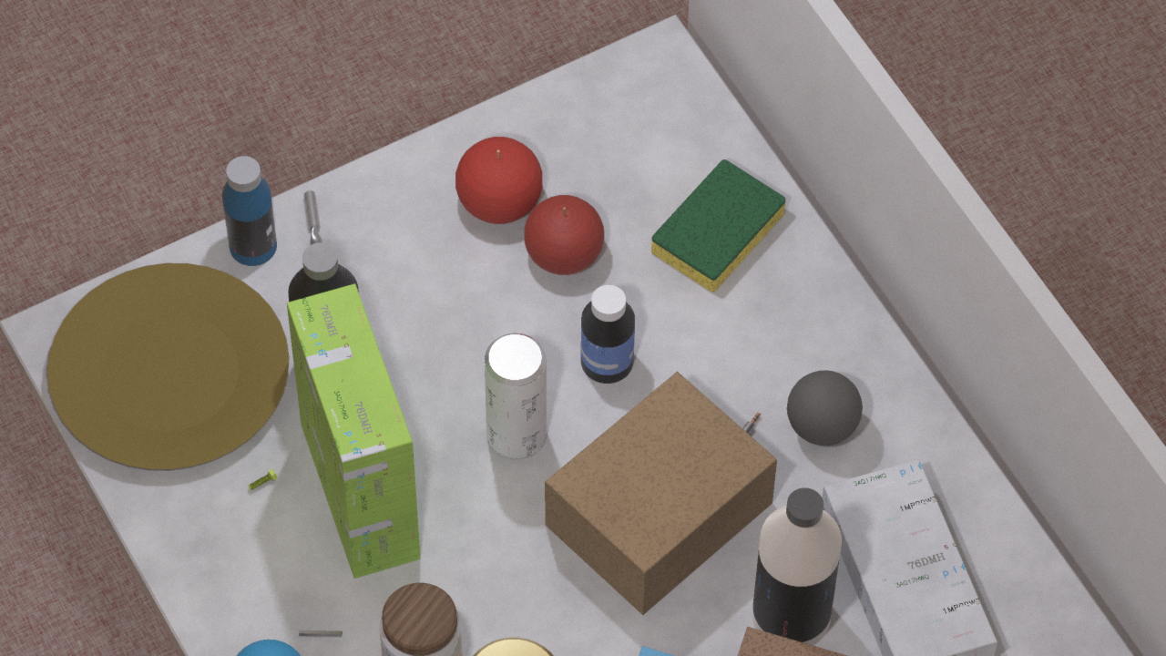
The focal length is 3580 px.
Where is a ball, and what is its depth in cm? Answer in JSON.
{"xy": [824, 407], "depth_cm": 312.7}
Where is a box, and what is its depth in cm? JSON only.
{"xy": [354, 430], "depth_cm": 294.6}
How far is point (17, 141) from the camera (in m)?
4.454
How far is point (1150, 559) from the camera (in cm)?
300.7
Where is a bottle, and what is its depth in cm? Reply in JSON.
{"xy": [608, 335], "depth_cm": 314.6}
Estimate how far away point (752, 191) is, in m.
3.288
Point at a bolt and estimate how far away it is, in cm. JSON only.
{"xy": [263, 479], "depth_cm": 314.9}
